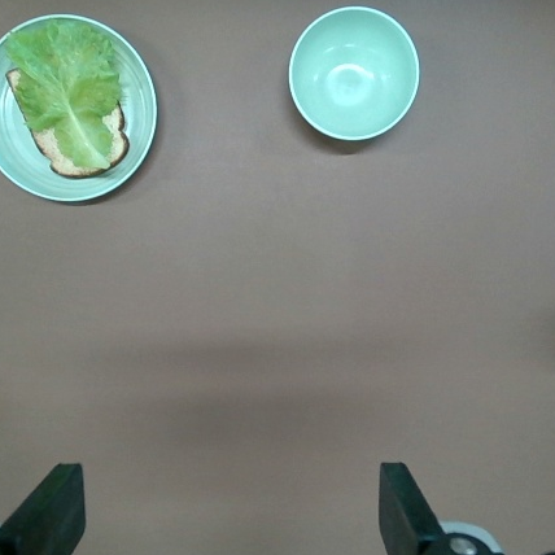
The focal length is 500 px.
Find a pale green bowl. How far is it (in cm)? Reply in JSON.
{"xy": [354, 64], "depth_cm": 55.5}
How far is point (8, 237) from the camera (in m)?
0.588
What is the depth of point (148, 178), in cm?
58.1
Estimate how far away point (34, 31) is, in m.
0.536
